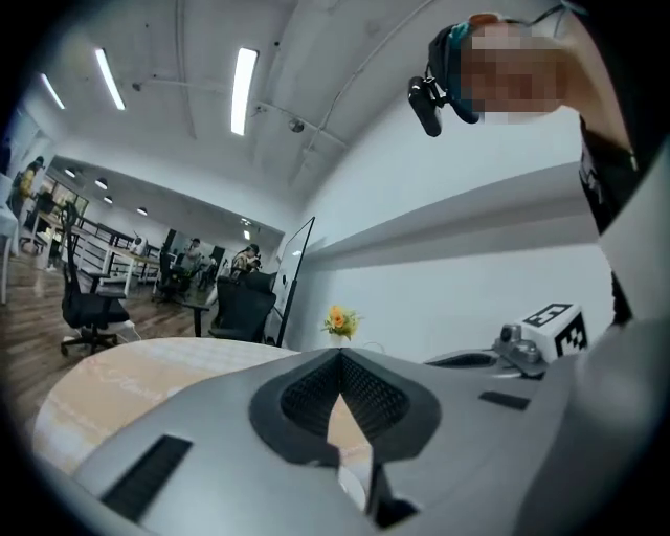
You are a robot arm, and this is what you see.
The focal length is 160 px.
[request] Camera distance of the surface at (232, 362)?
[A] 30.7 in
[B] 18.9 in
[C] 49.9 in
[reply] [B] 18.9 in
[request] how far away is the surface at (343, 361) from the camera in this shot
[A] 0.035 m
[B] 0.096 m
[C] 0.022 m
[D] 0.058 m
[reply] [B] 0.096 m
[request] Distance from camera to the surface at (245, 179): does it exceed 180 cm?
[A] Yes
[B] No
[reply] [A] Yes
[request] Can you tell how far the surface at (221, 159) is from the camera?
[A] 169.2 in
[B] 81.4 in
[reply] [B] 81.4 in
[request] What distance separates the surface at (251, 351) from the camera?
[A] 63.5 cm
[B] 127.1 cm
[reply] [A] 63.5 cm
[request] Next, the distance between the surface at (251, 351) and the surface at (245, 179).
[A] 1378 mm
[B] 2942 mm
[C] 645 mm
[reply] [B] 2942 mm
